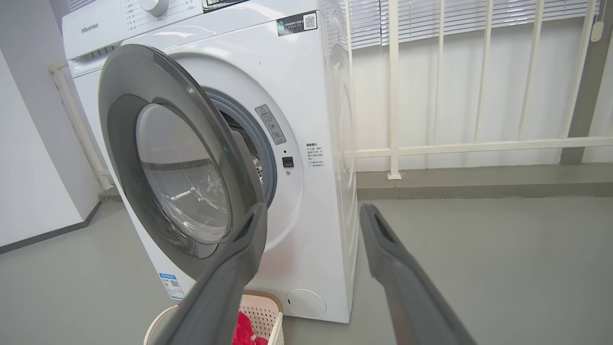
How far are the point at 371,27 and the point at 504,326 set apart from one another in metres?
1.16

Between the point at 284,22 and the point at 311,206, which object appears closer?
the point at 284,22

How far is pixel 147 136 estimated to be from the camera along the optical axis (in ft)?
1.70

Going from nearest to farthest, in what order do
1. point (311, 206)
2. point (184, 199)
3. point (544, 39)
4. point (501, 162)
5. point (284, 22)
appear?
point (284, 22)
point (311, 206)
point (184, 199)
point (544, 39)
point (501, 162)

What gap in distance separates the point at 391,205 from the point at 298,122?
2.917 ft

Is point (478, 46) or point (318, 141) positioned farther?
point (478, 46)

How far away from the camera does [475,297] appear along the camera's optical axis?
0.60 m

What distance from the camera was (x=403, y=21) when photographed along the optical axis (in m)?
1.02

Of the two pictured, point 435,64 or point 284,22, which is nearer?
point 284,22

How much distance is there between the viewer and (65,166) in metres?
1.38

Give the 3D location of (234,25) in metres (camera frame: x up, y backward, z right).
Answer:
(0.243, -0.391, -0.118)

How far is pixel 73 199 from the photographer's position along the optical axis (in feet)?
4.53

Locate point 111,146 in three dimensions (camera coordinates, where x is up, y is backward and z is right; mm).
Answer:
(53, -516, -433)

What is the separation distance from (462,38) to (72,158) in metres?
2.31

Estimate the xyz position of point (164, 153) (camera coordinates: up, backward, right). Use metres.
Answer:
(0.038, -0.546, -0.328)

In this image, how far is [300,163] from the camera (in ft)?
1.52

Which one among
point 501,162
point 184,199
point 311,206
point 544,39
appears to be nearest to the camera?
point 311,206

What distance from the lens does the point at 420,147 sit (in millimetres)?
1148

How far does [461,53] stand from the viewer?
103.5cm

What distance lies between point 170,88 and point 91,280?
42.41 inches

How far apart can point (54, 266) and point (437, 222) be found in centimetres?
177.3

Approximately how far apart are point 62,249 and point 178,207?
4.061 ft

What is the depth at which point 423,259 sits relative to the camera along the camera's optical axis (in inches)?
30.25
